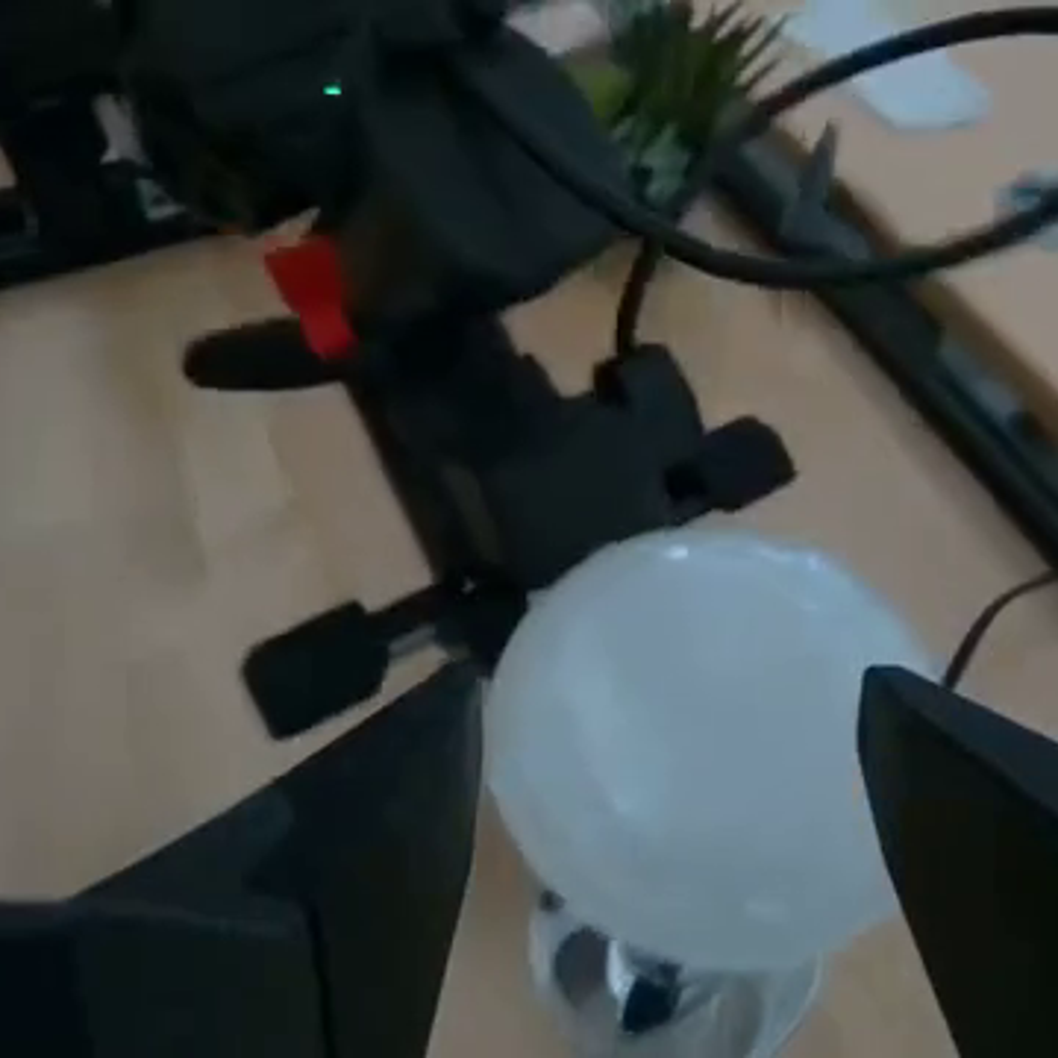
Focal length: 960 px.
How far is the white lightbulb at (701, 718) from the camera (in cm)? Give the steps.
Real span ≈ 9.3 cm
Opposite edges: (672, 958), (724, 529)
Span in the image = √((724 - 672)² + (958 - 529)²) = 432 px
Distance from the camera = focal length × real span / span in the image = 960 × 9.3 / 432 = 20.7 cm
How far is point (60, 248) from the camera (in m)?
0.54
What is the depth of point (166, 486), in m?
0.46
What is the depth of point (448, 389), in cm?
27.0
